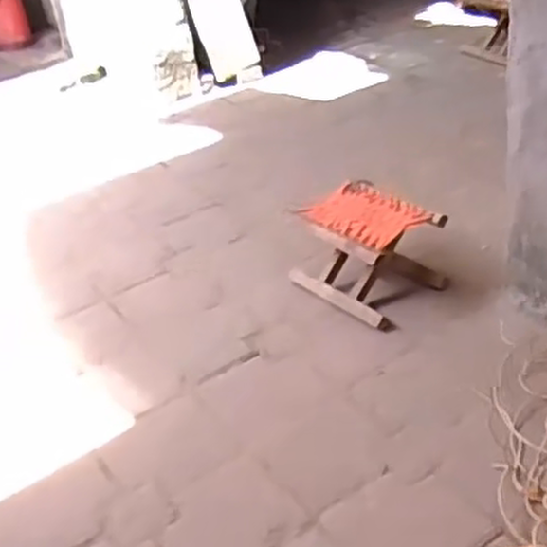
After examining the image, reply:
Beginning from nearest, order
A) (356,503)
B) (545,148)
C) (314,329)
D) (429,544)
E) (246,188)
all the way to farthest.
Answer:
(429,544), (356,503), (545,148), (314,329), (246,188)

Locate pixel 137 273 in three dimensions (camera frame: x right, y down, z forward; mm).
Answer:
(-324, -1, 1909)

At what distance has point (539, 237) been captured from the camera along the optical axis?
144.0 cm

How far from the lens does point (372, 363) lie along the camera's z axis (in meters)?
1.500

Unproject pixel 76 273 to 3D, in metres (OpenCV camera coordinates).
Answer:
(-0.486, -0.001, 1.981)

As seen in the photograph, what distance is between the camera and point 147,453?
4.560ft

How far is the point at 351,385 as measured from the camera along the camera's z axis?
4.769 ft

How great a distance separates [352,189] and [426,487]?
0.752m

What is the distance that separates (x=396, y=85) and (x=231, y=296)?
1.371 meters

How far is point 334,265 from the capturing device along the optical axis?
169.2cm

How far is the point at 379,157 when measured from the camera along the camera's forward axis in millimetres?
2461

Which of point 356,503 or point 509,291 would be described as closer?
point 356,503

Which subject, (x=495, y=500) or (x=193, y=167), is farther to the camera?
(x=193, y=167)

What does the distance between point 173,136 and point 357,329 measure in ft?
4.395

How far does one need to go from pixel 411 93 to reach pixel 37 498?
6.470 ft

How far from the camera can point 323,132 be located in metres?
2.591

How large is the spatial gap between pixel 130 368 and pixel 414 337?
1.909 feet

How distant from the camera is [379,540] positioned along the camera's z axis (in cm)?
111.8

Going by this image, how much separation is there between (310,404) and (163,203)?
986 mm

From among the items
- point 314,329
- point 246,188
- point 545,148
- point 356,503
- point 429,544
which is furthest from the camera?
point 246,188

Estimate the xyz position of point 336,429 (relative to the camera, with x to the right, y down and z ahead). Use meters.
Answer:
(0.113, 0.278, 1.363)

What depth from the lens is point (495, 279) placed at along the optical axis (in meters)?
1.673

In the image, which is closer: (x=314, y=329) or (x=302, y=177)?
(x=314, y=329)
